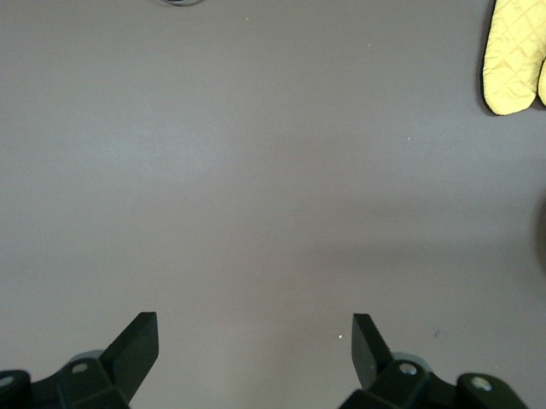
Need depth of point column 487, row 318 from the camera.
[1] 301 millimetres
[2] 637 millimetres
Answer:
[2] 637 millimetres
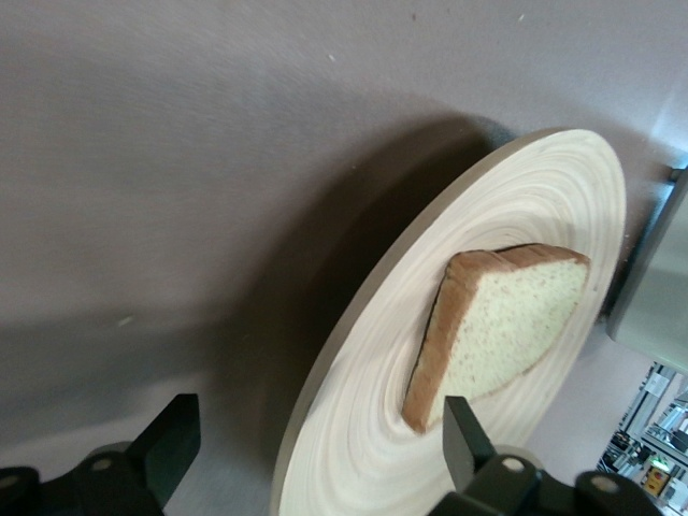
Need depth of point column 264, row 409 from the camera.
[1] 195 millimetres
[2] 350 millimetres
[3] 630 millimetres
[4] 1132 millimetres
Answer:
[1] 195 millimetres
